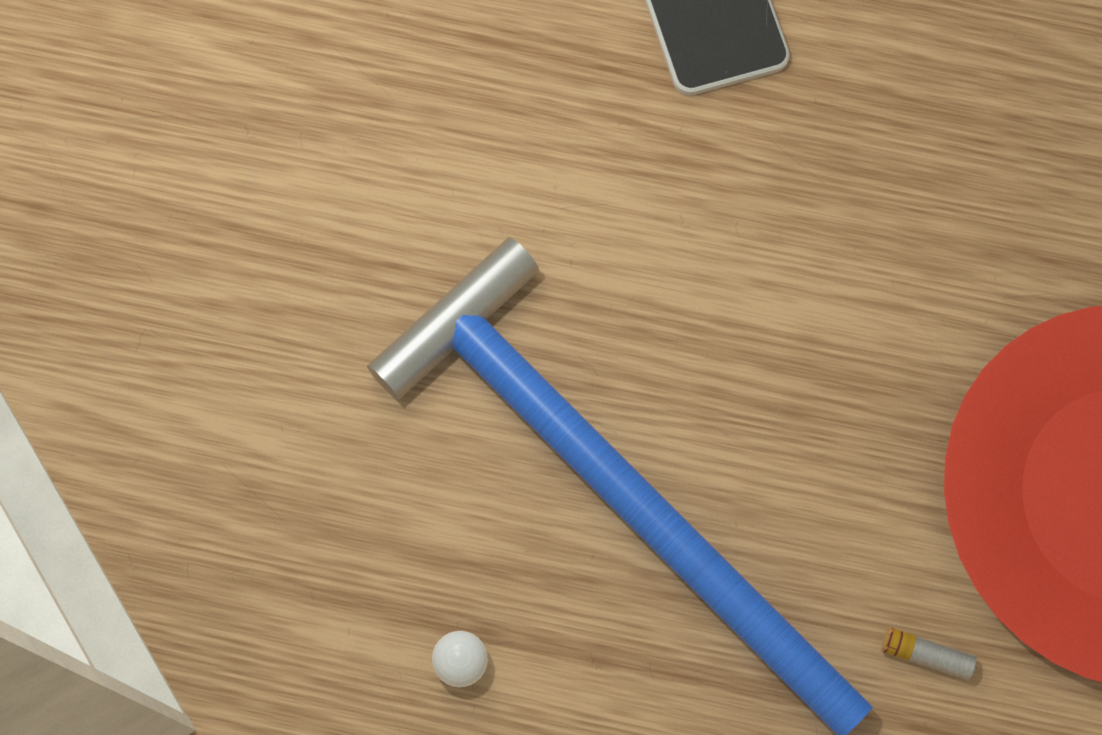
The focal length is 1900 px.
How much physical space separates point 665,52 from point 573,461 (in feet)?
0.851

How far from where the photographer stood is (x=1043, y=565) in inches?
41.78

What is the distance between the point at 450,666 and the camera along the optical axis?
101.8cm

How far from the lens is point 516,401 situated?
1065 millimetres

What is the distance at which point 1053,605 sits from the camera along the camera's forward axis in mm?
1051

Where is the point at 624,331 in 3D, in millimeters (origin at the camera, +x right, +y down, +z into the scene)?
(42, -21, 1098)

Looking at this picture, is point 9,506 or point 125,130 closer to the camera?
point 9,506

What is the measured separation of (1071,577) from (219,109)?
22.08 inches

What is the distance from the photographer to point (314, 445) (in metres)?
1.077

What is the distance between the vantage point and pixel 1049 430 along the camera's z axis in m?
1.083

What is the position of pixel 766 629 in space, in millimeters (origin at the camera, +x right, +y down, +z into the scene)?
(117, 142, 1029)

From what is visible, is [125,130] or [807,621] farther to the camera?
[125,130]

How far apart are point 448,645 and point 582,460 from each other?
0.126 meters

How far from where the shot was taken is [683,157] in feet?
3.698

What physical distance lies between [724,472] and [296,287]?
0.880 ft

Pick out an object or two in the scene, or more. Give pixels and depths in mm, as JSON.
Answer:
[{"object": "hammer", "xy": [607, 472], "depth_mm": 1051}, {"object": "battery", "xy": [929, 653], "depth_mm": 1039}]

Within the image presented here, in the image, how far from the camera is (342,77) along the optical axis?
1.136 m
